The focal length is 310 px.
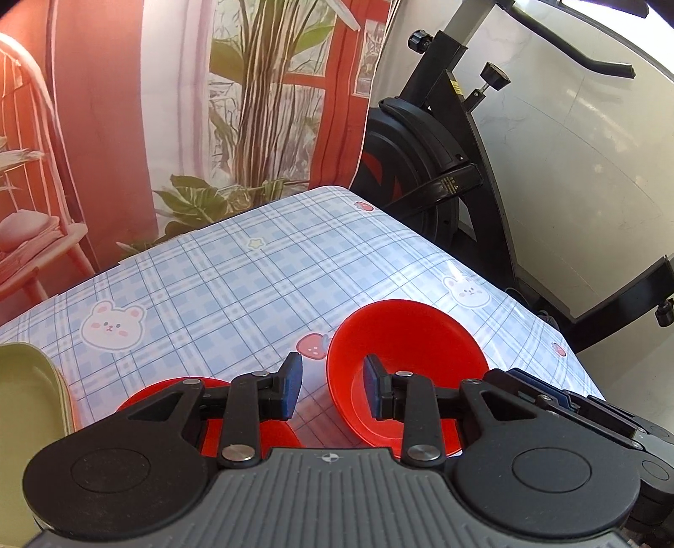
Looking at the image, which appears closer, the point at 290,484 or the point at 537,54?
the point at 290,484

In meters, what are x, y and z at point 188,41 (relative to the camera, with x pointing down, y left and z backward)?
(-0.294, 0.171, -0.266)

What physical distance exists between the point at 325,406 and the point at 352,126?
487 mm

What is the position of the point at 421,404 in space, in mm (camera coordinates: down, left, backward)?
(33, -25, -81)

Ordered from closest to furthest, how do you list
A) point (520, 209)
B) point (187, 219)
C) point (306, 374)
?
point (306, 374)
point (187, 219)
point (520, 209)

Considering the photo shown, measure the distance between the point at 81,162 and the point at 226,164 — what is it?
0.230 meters

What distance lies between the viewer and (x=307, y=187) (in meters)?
0.572

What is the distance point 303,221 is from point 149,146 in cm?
24.0

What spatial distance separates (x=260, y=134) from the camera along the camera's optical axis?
0.445m

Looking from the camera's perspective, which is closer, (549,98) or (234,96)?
(234,96)

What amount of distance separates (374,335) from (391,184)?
539 millimetres

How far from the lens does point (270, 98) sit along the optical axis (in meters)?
0.406

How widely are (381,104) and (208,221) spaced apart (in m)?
0.440

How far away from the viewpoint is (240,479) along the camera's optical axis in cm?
5.0

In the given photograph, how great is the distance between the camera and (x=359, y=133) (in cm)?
54.1

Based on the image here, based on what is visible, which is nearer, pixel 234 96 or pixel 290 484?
pixel 290 484

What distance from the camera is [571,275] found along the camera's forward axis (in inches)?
26.89

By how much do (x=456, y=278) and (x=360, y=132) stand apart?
35.3 cm

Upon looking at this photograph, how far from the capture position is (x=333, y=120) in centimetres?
49.0

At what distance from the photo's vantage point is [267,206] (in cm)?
36.7

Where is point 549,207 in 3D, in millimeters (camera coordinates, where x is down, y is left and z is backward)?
(-207, -582, -671)

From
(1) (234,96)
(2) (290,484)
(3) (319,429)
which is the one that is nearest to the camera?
(2) (290,484)

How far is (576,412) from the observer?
13.3 cm
